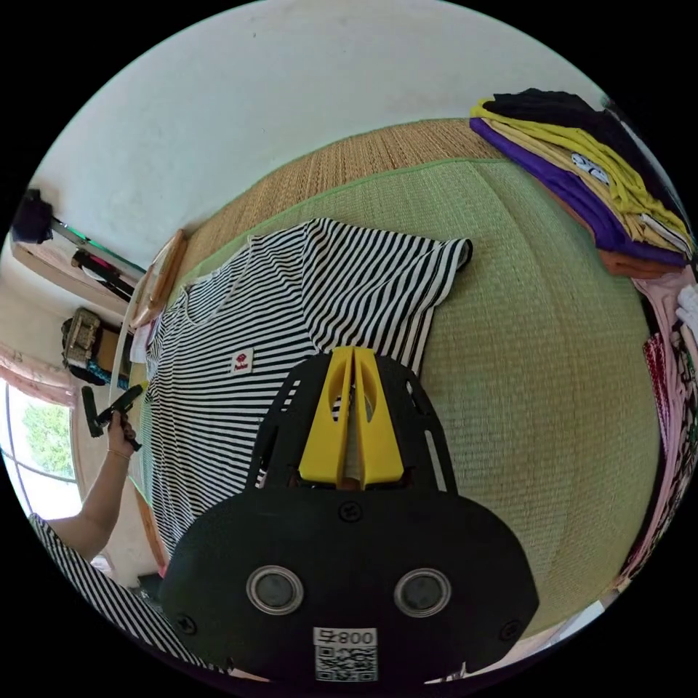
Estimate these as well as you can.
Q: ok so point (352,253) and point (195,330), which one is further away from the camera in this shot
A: point (195,330)
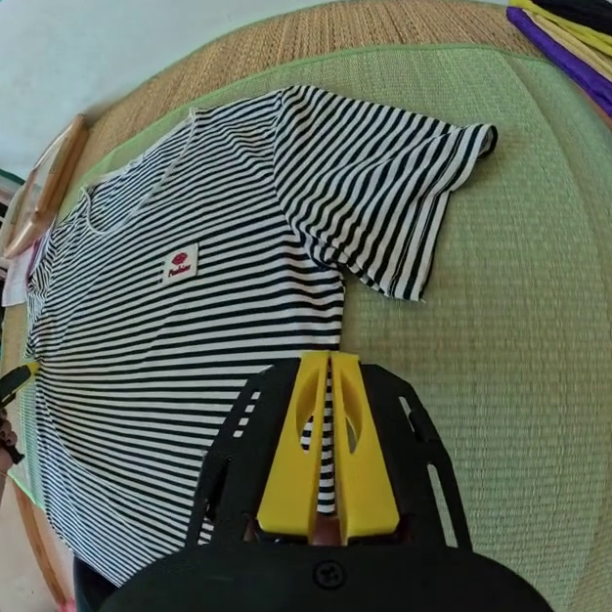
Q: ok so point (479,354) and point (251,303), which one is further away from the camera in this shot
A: point (251,303)
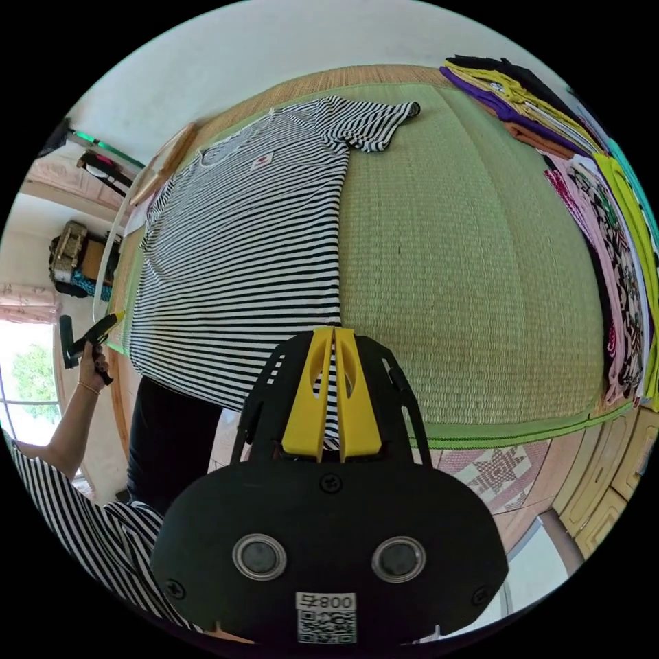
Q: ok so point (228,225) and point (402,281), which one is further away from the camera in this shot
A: point (228,225)
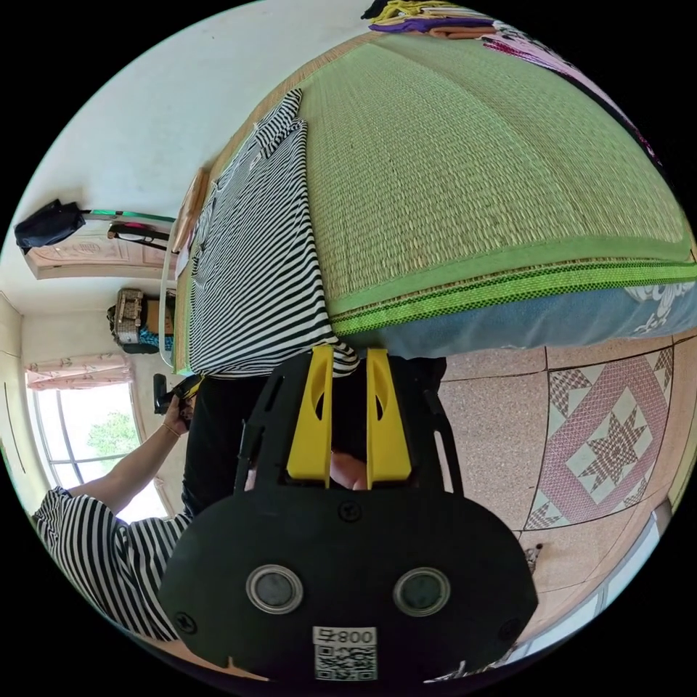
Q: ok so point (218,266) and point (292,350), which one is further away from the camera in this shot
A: point (218,266)
